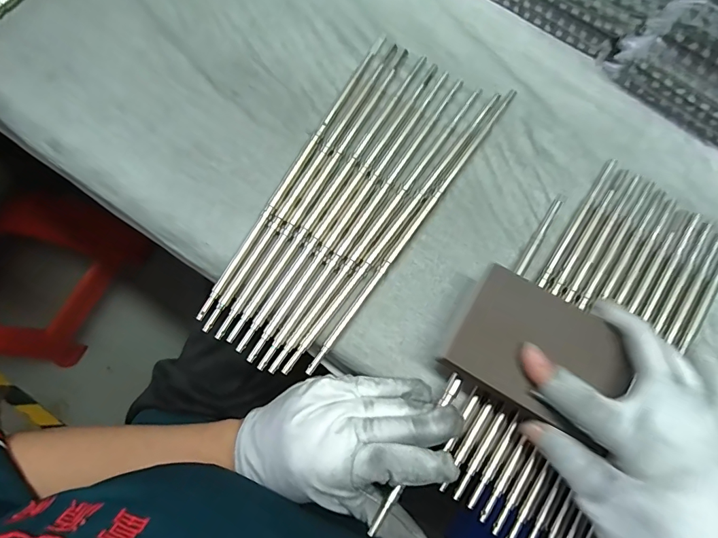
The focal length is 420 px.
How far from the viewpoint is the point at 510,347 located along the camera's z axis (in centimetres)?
25.2

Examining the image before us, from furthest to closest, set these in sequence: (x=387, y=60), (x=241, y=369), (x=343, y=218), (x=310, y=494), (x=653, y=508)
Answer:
(x=241, y=369) → (x=387, y=60) → (x=343, y=218) → (x=310, y=494) → (x=653, y=508)

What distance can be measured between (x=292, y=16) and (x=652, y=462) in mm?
377

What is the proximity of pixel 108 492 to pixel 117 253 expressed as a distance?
800mm

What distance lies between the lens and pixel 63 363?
0.965 metres

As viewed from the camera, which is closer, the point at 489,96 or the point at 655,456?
the point at 655,456

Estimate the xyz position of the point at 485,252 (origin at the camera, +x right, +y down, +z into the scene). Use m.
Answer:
(0.089, -0.012, 0.311)

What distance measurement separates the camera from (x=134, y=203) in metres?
0.296

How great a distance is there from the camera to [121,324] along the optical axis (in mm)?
983

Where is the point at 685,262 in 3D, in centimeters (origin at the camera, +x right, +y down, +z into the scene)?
(22.9, -0.5, 31.9)

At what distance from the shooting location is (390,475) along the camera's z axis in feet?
0.763

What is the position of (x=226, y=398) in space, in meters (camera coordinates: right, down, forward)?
(-0.135, 0.131, 0.410)

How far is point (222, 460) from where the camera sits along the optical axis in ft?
0.894

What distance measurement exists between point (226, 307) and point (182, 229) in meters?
0.067

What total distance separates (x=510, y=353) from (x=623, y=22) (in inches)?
10.42

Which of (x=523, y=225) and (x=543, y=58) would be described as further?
(x=543, y=58)

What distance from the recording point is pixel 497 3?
1.179 feet

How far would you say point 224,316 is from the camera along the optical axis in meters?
0.275

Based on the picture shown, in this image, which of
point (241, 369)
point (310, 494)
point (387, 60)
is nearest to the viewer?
point (310, 494)

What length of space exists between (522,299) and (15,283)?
110.2cm

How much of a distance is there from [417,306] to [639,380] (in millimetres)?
128

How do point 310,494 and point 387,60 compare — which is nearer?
point 310,494

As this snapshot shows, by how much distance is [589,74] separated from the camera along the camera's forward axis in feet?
1.161
